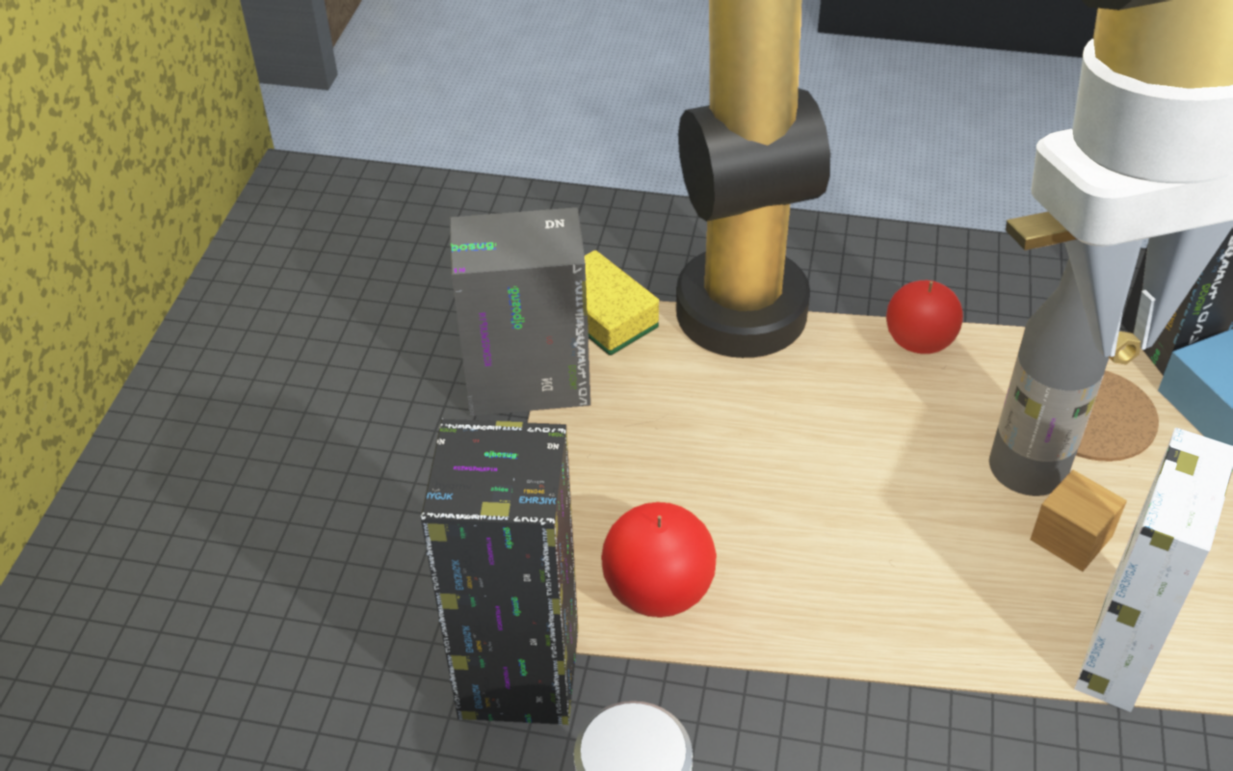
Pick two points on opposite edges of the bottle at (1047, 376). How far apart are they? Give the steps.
Physical size ≈ 5.9 cm
Endpoints: (1013, 367), (1097, 391)
Size in the image = √((1097 - 1013)² + (391 - 367)²) = 87 px
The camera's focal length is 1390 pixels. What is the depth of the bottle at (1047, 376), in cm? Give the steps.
Distance = focal length · physical size / size in the image = 1390 · 5.9 / 87 = 94.3 cm
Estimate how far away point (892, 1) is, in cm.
292.2
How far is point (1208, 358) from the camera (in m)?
1.079
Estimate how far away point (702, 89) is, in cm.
287.4
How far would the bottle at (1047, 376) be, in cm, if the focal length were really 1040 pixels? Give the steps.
Distance = focal length · physical size / size in the image = 1040 · 5.9 / 87 = 70.5 cm
